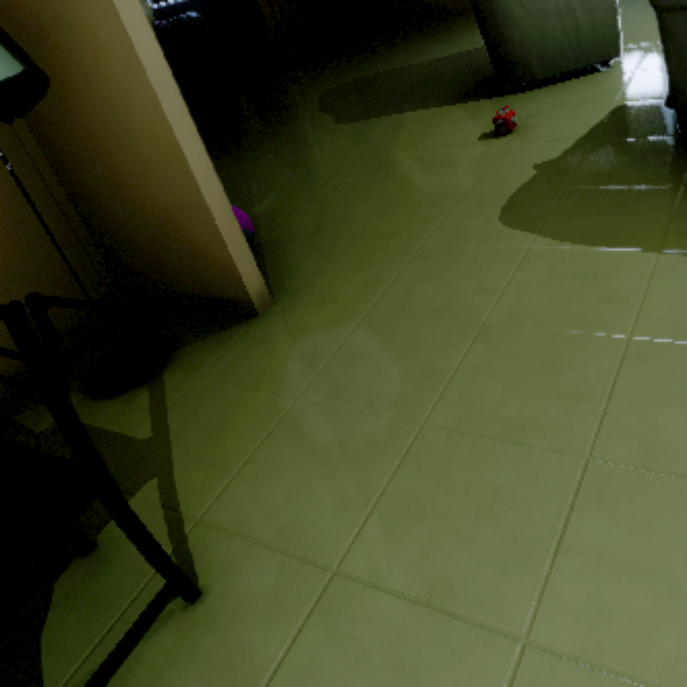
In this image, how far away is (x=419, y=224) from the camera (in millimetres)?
3067

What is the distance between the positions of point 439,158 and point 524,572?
102 inches

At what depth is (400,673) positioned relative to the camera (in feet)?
4.95

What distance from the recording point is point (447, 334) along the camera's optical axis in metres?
2.35

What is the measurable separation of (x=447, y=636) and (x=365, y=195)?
2.47 meters

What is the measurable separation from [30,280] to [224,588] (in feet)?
5.95

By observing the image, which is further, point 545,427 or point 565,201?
point 565,201

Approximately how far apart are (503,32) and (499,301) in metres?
2.29

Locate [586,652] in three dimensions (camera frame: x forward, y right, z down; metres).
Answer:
(1.40, 0.50, 0.61)

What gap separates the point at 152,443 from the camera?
2417 millimetres

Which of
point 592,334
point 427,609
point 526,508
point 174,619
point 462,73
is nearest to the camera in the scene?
point 427,609

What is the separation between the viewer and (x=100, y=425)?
2612mm

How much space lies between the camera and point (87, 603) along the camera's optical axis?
6.44 feet

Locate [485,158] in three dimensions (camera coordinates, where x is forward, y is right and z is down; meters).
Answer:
(3.43, 0.78, -1.01)

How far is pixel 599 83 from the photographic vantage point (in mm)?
3778

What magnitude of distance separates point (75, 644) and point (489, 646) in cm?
106

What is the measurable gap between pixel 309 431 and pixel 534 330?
0.82 m

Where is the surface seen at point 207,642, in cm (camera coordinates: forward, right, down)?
(173, -31, 69)

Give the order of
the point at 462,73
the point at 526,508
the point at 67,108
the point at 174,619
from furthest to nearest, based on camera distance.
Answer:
the point at 462,73, the point at 67,108, the point at 174,619, the point at 526,508

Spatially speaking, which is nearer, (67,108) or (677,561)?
(677,561)

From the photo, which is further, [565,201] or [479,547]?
[565,201]

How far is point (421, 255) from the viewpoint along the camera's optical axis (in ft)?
9.30

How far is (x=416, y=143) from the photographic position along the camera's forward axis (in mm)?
3906
